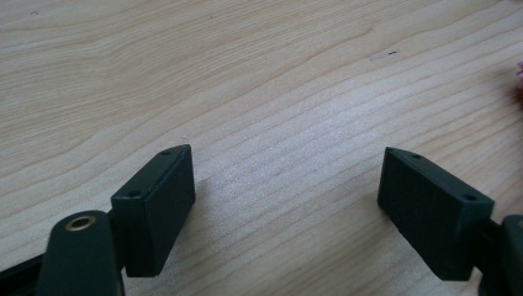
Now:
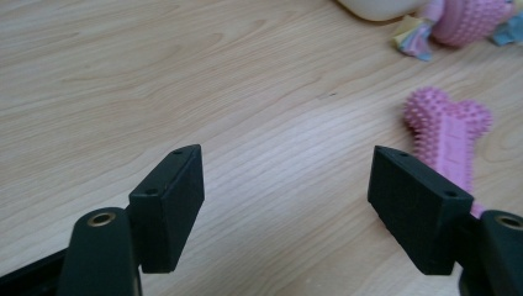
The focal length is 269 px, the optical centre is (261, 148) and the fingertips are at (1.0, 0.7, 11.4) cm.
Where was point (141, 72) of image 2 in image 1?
[108, 20]
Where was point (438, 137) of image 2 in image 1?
out of view
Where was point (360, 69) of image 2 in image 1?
[434, 17]
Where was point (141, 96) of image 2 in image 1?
[102, 53]
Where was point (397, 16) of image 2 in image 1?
out of view
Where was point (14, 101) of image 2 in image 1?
out of view
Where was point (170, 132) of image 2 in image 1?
[138, 106]
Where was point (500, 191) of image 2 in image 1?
out of view
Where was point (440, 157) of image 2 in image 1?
out of view
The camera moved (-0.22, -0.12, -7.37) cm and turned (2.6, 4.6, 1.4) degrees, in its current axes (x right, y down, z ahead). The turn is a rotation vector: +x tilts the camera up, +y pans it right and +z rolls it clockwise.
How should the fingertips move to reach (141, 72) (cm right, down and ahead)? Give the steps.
Match in image 1: (108, 20)
Lens distortion: small
With the camera's turn undone = (108, 20) rotated by (-2.6, -4.6, -1.4) degrees = (78, 33)
Shift in x = 78 - 141 = -63 px
Pixels from centre = 78 - 261 = -183 px
Depth = (focal length × move right - pixels from centre × move ahead) / shift = (269 × (-0.22) - (-183) × (-7.37)) / (-63) = (-59.18 - 1348.71) / (-63) = -1407.89 / (-63) = 22.3 cm
Right of the camera = (x - centre x) × depth / focal length = (141 - 261) × 22.3 / 269 = -9.9 cm
Down from the camera = (y - centre y) × depth / focal length = (72 - 148) × 22.3 / 269 = -6.3 cm
From the fingertips = (right, down, depth) - fingertips = (-9.9, -6.3, 22.3) - (1.0, 0.7, 11.4) = (-10.9, -7.0, 10.9) cm
Would the fingertips close on that exact spot? no
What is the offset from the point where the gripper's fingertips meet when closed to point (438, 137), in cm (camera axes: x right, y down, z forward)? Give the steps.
Match in image 1: out of view, so can't triangulate
Depth by eye ≈ 17.3 cm
Right of the camera = (x - centre x) × depth / focal length = (438 - 261) × 17.3 / 269 = 11.4 cm
Down from the camera = (y - centre y) × depth / focal length = (137 - 148) × 17.3 / 269 = -0.7 cm
From the fingertips = (right, down, depth) - fingertips = (11.4, -0.7, 17.3) - (1.0, 0.7, 11.4) = (10.4, -1.4, 5.9) cm
Would the fingertips close on that exact spot? no
